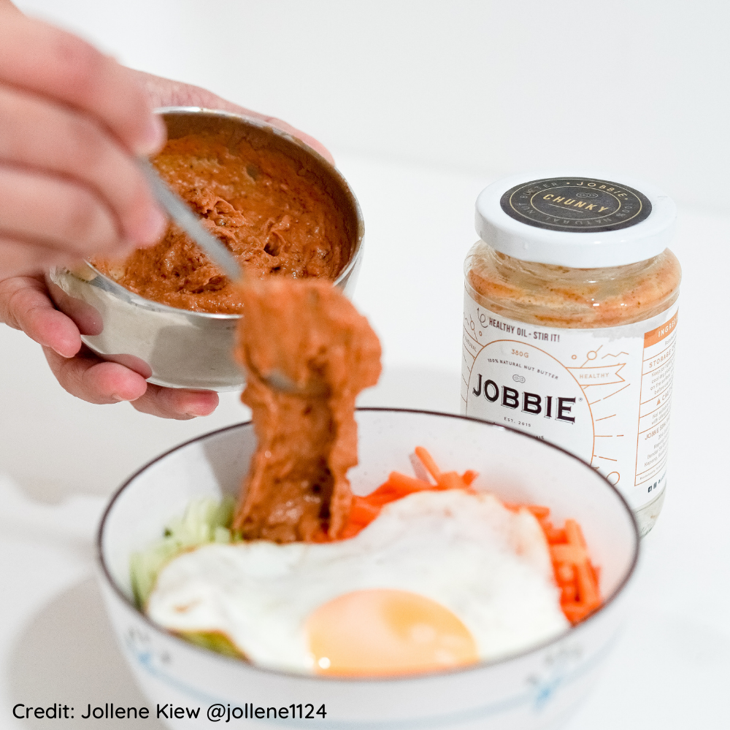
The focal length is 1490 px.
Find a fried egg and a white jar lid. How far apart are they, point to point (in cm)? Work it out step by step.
Fried egg: at (377, 591), depth ≈ 45.1 cm
White jar lid: at (575, 217), depth ≈ 50.2 cm
Gap across the image ≈ 13.6 cm
Depth gap = 50.2 − 45.1 = 5.1 cm
Distance = √(gap across the image² + depth gap²) = √(13.6² + 5.1²) = 14.5 cm
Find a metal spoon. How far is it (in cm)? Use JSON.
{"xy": [222, 260], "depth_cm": 46.5}
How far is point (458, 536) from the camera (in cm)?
47.5
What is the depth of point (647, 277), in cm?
50.4
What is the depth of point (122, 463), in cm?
60.3
